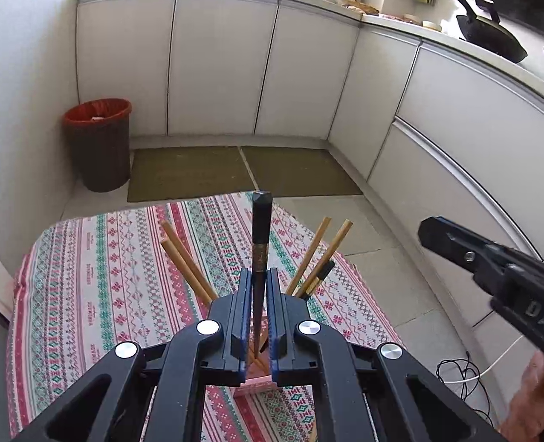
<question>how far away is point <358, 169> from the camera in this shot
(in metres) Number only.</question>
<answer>1.121</answer>
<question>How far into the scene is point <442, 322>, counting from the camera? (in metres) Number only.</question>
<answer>0.705</answer>
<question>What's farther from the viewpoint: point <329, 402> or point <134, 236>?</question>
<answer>point <134, 236></answer>
